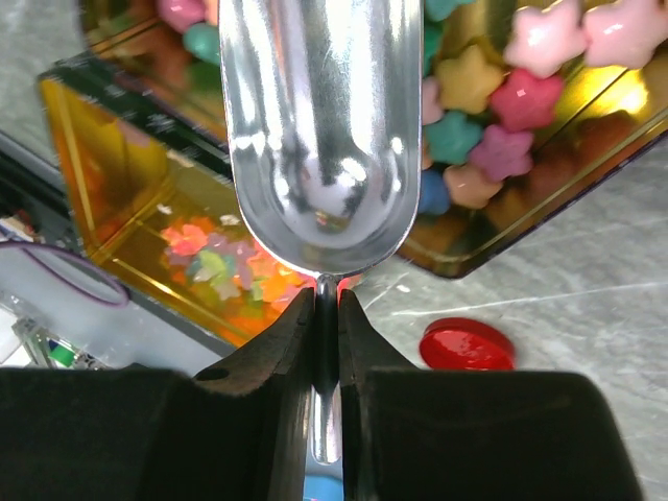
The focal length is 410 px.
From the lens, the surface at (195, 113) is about 6.6 inches away.
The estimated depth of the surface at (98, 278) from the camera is 17.8 inches.
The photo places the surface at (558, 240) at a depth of 7.8 inches.
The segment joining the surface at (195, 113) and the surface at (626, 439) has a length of 13.8 inches.
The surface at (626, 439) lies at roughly 11.5 inches from the camera.
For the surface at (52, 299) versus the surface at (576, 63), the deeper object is the surface at (52, 299).
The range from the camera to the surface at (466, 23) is 5.4 inches.
